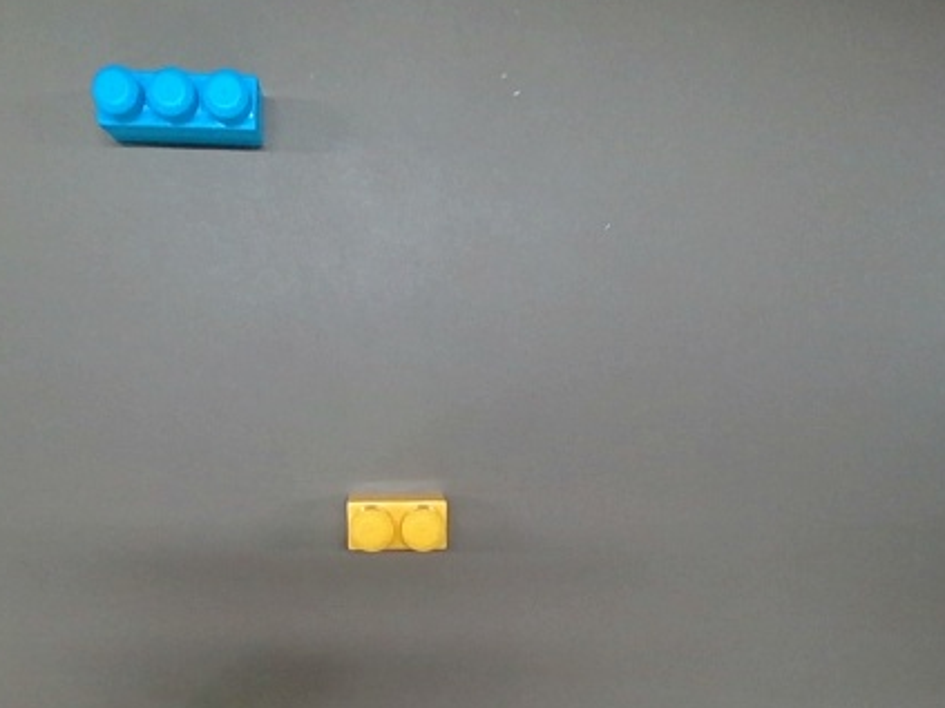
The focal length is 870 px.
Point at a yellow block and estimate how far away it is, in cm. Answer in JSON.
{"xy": [392, 521], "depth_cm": 53.2}
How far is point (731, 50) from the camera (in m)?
0.542
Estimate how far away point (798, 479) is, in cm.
58.0
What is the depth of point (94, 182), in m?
0.547
